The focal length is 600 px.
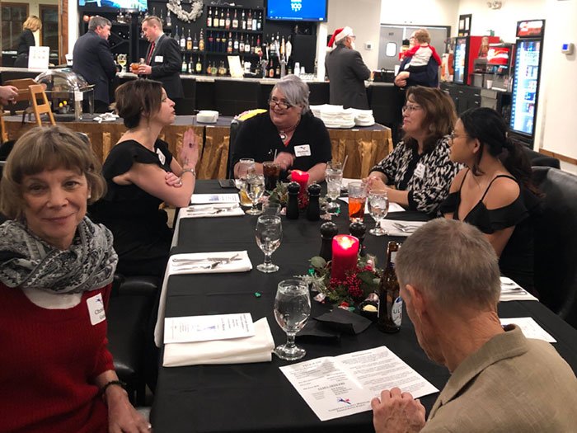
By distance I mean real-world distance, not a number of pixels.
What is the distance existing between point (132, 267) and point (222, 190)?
76cm

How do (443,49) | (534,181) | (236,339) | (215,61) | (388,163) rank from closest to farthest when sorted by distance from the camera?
(236,339), (534,181), (388,163), (215,61), (443,49)

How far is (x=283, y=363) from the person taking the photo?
59.2 inches

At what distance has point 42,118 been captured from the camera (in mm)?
5453

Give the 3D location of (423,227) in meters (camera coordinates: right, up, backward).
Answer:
(0.27, -0.02, -1.20)

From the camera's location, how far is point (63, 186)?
1637 mm

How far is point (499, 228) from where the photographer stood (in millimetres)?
2506

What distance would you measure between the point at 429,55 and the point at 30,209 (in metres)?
7.26

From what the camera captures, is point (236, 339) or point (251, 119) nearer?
point (236, 339)

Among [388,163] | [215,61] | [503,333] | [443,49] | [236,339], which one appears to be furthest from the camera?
[443,49]

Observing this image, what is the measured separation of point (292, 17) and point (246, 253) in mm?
8377

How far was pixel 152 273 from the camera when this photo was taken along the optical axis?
2.96 m

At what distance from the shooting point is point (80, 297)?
1.63m

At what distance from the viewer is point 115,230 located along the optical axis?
2918 mm

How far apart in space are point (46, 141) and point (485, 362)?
1.24 meters

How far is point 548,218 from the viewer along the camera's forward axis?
2645 mm

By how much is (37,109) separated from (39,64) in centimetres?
310

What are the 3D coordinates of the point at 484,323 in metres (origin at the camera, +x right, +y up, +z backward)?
(0.36, -0.20, -1.10)

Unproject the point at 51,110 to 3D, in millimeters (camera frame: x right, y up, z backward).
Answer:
(-2273, 1012, -5711)

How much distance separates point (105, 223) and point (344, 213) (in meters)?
1.19

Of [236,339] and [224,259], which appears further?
[224,259]

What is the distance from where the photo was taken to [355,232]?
7.07 ft

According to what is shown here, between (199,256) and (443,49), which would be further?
(443,49)
